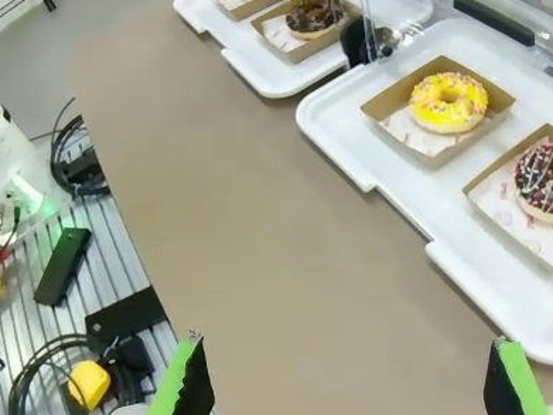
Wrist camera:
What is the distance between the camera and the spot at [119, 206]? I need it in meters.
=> Looks like 0.681 meters.
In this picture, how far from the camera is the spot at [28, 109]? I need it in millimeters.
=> I'd say 2726 millimeters.
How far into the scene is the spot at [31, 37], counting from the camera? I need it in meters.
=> It's 3.416 meters away.
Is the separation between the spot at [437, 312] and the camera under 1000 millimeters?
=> yes
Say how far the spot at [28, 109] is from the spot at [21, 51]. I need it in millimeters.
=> I get 924 millimeters.
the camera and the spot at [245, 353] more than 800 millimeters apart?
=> no
